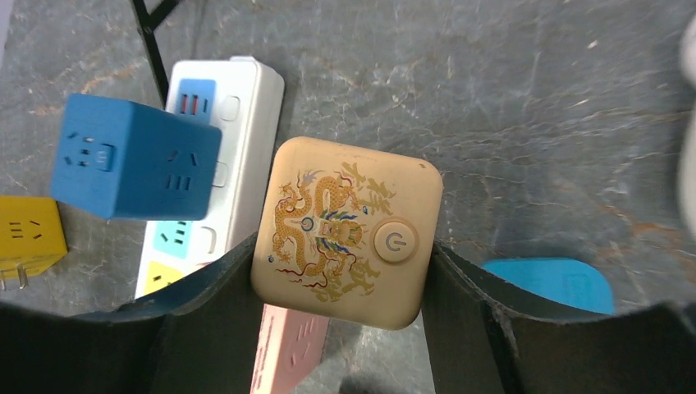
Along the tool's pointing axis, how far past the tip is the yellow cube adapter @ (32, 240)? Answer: I'd say 9 cm.
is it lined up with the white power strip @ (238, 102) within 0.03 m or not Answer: no
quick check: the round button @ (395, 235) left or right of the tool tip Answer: Right.
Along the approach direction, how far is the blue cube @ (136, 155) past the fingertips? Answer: 4 cm or so.
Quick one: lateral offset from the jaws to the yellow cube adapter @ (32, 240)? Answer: About 28 cm left.
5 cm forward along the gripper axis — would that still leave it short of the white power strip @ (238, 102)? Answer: yes
